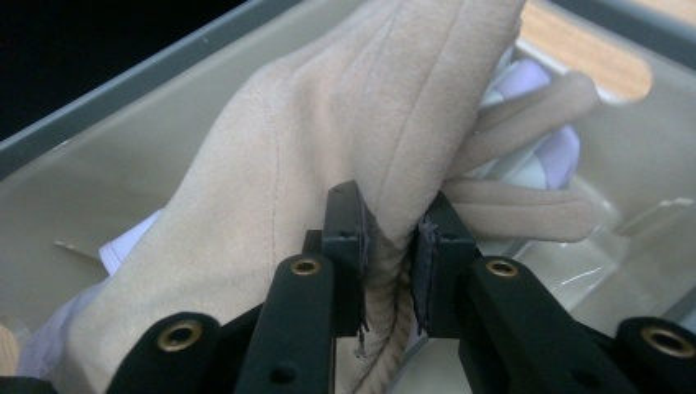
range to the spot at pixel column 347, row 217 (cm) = 7.9
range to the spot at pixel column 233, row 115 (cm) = 9.7
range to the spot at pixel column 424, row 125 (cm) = 7.7
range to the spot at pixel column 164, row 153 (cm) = 18.6
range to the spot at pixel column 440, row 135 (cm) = 7.6
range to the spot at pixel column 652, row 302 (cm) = 16.1
